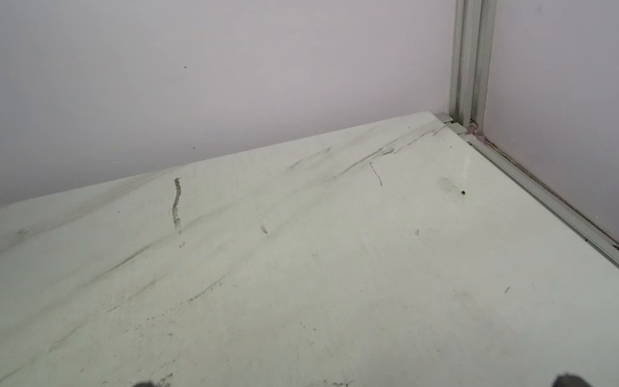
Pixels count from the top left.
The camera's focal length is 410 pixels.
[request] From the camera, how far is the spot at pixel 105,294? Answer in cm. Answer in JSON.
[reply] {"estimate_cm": 29.1}
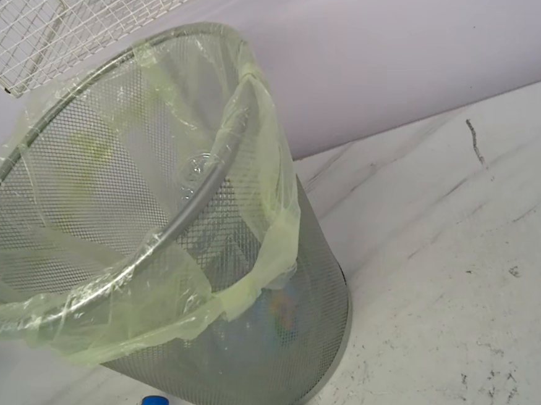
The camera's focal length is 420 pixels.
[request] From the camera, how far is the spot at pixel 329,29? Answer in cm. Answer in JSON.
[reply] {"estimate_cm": 50.0}
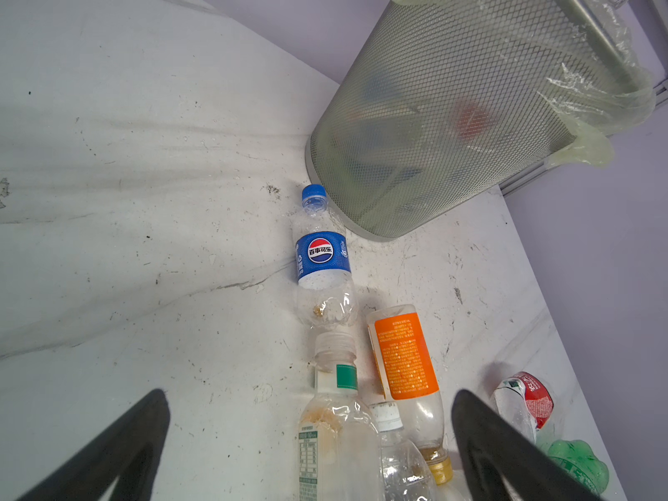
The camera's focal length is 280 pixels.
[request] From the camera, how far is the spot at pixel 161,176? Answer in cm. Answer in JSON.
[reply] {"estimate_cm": 27.8}
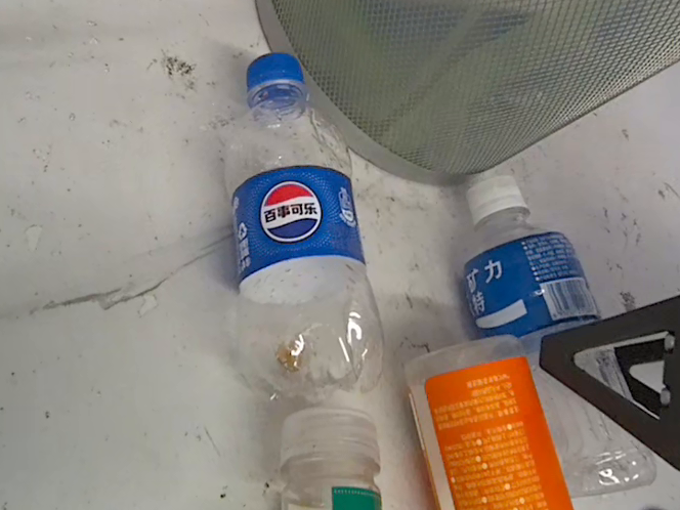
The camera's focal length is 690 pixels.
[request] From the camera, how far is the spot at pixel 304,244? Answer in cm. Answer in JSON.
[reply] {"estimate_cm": 29.7}
